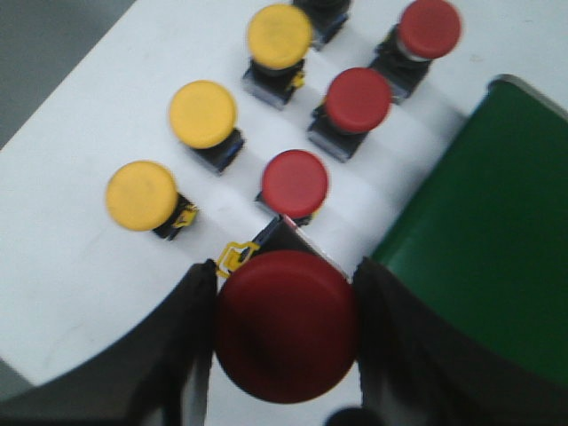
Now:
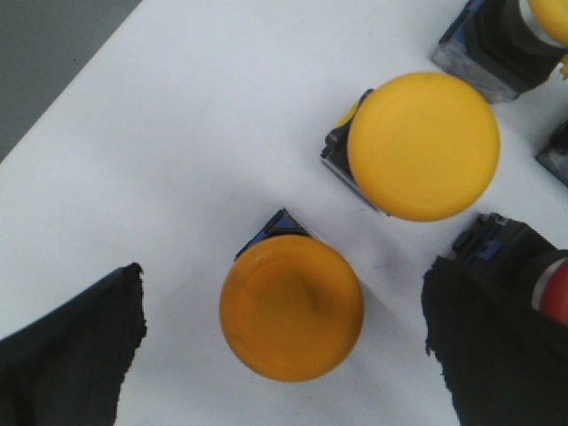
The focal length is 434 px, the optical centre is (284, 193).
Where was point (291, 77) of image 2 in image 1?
[165, 104]
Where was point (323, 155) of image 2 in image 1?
[180, 141]
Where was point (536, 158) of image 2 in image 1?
[309, 138]
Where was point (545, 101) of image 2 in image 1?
[311, 107]
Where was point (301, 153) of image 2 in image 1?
[174, 146]
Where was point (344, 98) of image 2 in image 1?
hidden
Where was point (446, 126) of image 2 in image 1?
[209, 102]
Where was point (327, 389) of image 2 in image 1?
hidden
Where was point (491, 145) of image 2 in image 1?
[230, 108]
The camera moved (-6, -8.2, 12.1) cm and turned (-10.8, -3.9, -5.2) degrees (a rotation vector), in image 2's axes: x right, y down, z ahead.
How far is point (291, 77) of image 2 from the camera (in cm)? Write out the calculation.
Match in image 1: (165, 104)
Lens distortion: small
With the camera's turn undone = (165, 104) rotated by (10.8, 3.9, 5.2) degrees = (203, 7)
Shift in x = 203 - 291 = -88 px
Pixels from centre = 203 - 284 = -81 px
Depth = (focal length * move right - pixels from centre * move ahead) / shift = (434 * (-6) - (-81) * 12.1) / (-88) = (-2604 - (-980.1)) / (-88) = -1623.9 / (-88) = 18.5 cm
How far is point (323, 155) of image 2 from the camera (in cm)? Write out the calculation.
Match in image 1: (180, 141)
Lens distortion: small
With the camera's turn undone = (180, 141) rotated by (10.8, 3.9, 5.2) degrees = (216, 48)
Shift in x = 216 - 323 = -107 px
Pixels from centre = 216 - 284 = -68 px
Depth = (focal length * move right - pixels from centre * move ahead) / shift = (434 * (-6) - (-68) * 12.1) / (-107) = (-2604 - (-822.8)) / (-107) = -1781.2 / (-107) = 16.6 cm
